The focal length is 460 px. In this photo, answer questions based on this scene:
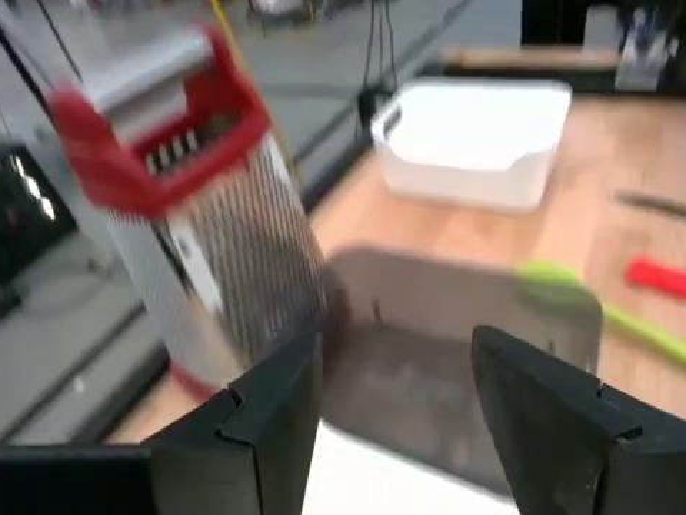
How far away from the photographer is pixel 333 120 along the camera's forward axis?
2.664 m

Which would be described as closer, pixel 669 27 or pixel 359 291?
pixel 359 291

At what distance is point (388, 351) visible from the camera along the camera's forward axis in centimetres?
38.0

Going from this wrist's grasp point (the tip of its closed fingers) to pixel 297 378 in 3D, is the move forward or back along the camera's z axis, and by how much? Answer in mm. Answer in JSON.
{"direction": "back", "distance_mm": 30}

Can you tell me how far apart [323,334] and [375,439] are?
0.088 m

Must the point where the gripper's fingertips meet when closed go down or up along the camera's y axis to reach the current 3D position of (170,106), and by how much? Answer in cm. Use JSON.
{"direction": "up", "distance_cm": 10.8}

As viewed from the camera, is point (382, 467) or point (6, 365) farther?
point (6, 365)

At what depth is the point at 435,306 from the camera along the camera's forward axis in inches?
14.71

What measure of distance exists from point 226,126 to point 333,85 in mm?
2929

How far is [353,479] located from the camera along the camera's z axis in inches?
12.01

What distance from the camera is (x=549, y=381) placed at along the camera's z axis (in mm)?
75

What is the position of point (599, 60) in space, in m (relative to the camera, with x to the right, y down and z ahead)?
(0.386, -0.295, 0.688)

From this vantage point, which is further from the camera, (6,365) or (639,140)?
(6,365)

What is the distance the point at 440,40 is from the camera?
121.48 inches

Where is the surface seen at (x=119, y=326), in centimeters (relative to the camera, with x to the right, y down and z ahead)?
(-78.7, 24.4, 162.9)

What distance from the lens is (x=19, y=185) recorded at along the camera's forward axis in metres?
1.946

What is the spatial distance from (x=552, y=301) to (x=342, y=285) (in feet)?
0.521

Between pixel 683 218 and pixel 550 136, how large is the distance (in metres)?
0.146

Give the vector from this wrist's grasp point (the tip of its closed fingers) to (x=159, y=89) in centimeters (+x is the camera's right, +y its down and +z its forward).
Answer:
(-11.4, -11.4, 15.0)

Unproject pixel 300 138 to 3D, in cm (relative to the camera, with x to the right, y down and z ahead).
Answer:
(-23.3, -65.8, 256.8)

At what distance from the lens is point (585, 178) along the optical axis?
1.651 feet

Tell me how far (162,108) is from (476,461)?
0.959 ft

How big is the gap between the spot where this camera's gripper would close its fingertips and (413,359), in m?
0.271

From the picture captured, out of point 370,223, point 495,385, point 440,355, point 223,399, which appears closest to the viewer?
point 223,399

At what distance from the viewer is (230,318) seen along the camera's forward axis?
0.308 meters

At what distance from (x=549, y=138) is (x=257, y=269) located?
12.36 inches

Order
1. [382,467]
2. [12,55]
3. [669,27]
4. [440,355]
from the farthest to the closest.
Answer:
[12,55], [669,27], [440,355], [382,467]
